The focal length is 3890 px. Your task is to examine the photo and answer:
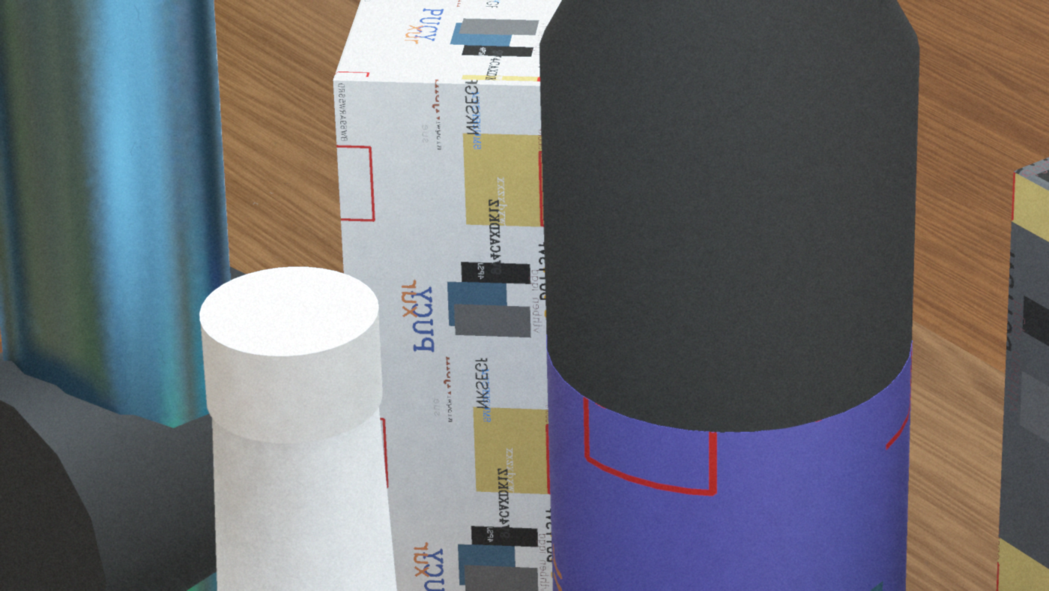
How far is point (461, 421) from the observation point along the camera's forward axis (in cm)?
107.8

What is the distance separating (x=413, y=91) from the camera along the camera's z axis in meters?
1.029

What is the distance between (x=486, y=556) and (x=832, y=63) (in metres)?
0.276

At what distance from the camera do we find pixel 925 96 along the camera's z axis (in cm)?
338.2

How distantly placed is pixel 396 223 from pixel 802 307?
7.55 inches

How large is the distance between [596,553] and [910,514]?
24.0 centimetres

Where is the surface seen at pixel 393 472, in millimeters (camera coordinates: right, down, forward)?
(-37, 50, 1089)

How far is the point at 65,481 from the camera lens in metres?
0.799

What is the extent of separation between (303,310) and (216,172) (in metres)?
0.151

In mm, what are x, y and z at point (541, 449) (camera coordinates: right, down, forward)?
(5, 43, 1080)

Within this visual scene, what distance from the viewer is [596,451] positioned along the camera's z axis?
91.9 centimetres

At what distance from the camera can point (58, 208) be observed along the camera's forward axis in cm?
78.6

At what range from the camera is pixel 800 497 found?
911 mm

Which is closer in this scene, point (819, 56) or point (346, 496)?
point (346, 496)

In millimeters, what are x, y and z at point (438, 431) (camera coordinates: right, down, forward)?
(-24, 38, 1081)

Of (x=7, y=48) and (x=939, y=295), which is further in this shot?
(x=939, y=295)

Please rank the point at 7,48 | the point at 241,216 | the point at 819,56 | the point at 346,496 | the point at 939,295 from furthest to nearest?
the point at 939,295 → the point at 241,216 → the point at 819,56 → the point at 7,48 → the point at 346,496

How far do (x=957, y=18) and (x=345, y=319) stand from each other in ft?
9.538

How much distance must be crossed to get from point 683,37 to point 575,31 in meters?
0.031

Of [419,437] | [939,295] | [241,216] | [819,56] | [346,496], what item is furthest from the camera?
[939,295]

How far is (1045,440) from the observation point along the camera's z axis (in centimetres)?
102.0

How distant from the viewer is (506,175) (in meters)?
1.039

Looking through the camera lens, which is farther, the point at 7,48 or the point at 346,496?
the point at 7,48
